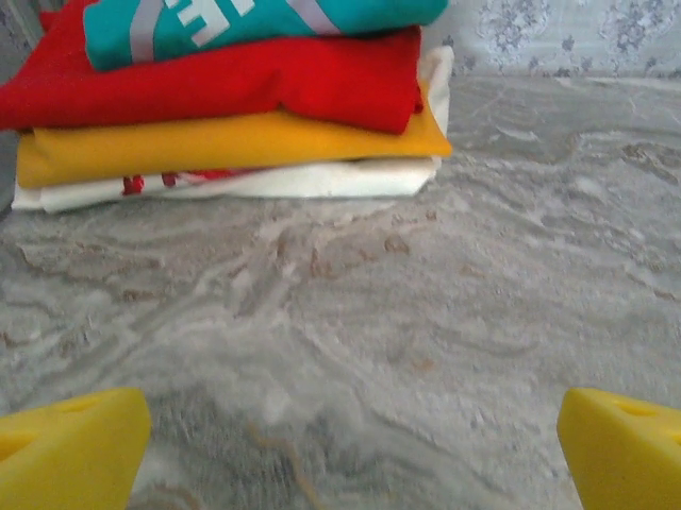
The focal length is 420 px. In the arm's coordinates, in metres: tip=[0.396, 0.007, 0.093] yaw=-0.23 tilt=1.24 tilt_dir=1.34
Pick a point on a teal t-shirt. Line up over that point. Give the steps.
Teal t-shirt: at (129, 32)
Going straight down, the gripper lands at: (352, 508)
Gap right in the image ≈ -0.120 m
Gap up in the image ≈ 0.201 m
Image right, in the arm's axes = (cos(yaw), sin(yaw)) = (cos(-0.23), sin(-0.23)) = (0.974, -0.228)
Image up, in the arm's axes = (-sin(yaw), cos(yaw)) = (0.228, 0.974)
Move = gap right × image right + gap up × image up = -0.120 × (0.974, -0.228) + 0.201 × (0.228, 0.974) = (-0.071, 0.223) m
Target = tip + move = (0.396, 0.007) + (-0.071, 0.223) = (0.325, 0.230) m
Distance to move = √((-0.071)² + 0.223²) = 0.234 m
Lined up before moving (within 0.02 m)? 0.234 ≥ 0.02, so no
